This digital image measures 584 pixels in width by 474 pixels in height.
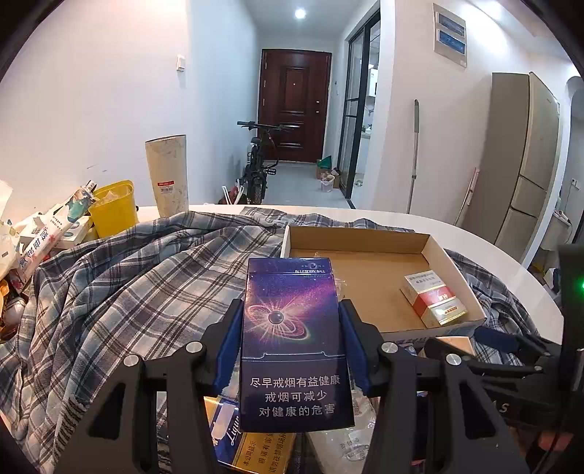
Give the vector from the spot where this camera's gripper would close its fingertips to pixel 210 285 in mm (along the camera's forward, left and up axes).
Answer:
(136, 102, -15)

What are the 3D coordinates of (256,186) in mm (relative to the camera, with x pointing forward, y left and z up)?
(1813, 294, 498)

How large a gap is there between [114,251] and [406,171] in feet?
5.291

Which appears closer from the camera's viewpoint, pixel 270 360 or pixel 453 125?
pixel 270 360

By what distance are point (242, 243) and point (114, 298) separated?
20.6 centimetres

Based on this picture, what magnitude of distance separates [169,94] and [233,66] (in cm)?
130.9

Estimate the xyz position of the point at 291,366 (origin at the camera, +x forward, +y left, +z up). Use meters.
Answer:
(0.087, 0.000, -0.052)

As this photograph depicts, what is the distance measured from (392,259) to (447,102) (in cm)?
157.6

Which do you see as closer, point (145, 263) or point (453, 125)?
point (145, 263)

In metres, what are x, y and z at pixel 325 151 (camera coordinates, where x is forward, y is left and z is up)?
(3.648, -0.589, 1.646)

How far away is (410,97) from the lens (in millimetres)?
1075

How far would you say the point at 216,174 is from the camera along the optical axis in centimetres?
180.2

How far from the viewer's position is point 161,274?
0.825 feet

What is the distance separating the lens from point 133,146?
67.1 centimetres

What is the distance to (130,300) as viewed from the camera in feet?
0.684

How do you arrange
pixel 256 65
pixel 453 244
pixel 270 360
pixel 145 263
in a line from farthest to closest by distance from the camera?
pixel 256 65, pixel 453 244, pixel 145 263, pixel 270 360

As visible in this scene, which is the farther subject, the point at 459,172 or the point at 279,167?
the point at 279,167

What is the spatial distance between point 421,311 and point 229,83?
232.0 centimetres

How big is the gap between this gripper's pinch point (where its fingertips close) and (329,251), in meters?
0.216

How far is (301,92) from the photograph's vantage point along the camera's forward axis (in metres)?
3.210

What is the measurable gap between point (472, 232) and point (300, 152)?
3156 mm

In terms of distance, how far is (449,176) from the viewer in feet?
4.418

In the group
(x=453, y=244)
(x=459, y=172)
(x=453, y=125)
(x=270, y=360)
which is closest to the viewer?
(x=270, y=360)

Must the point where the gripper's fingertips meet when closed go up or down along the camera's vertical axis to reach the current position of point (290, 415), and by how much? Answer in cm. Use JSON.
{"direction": "down", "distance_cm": 3.4}

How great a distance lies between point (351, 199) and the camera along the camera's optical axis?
2.562m

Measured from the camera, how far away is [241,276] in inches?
11.26

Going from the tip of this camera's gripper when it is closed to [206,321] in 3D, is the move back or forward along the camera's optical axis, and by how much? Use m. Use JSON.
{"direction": "forward", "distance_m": 0.089}
